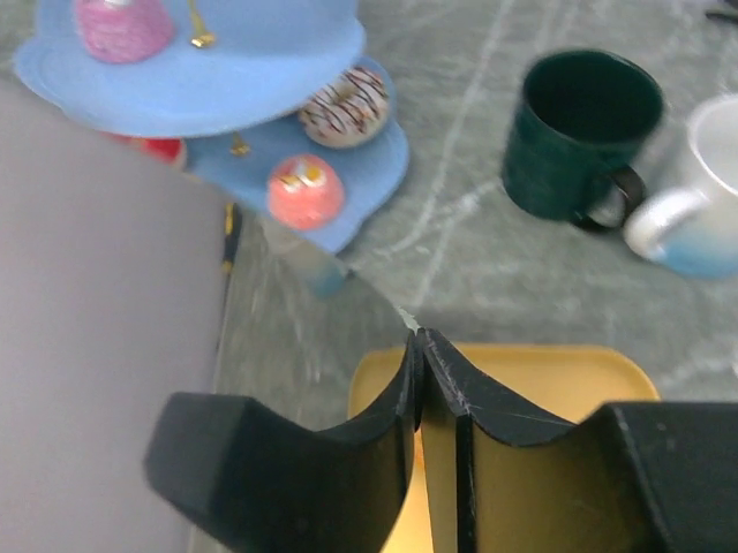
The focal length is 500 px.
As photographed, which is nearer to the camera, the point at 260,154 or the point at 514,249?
the point at 514,249

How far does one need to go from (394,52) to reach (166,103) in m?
0.250

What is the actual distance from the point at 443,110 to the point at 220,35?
0.190 m

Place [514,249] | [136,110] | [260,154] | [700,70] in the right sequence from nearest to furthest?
1. [136,110]
2. [514,249]
3. [260,154]
4. [700,70]

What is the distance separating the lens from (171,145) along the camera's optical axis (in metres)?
0.375

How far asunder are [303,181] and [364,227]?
0.057 m

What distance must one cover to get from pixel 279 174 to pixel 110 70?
4.65 inches

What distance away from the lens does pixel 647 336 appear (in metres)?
0.322

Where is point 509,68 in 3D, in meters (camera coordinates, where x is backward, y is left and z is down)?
(-0.447, -0.126, -0.187)

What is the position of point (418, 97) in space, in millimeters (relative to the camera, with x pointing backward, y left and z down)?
(-431, -42, -155)

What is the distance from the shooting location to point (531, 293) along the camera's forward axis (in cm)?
33.9

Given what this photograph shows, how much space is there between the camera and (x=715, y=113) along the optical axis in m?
0.301

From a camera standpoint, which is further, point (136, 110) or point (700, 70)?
point (700, 70)

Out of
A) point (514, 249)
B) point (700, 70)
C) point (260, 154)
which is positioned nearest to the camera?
point (514, 249)

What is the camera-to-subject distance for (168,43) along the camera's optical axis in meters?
0.311

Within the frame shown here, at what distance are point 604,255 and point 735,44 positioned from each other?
0.287m

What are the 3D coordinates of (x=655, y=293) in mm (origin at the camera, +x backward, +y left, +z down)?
(-337, -194, 11)

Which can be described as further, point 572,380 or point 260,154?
point 260,154

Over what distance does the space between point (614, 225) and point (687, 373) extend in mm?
106

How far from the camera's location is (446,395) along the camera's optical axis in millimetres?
87

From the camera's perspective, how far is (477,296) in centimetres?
33.8

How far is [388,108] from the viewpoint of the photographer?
386 mm

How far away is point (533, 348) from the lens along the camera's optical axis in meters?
0.310
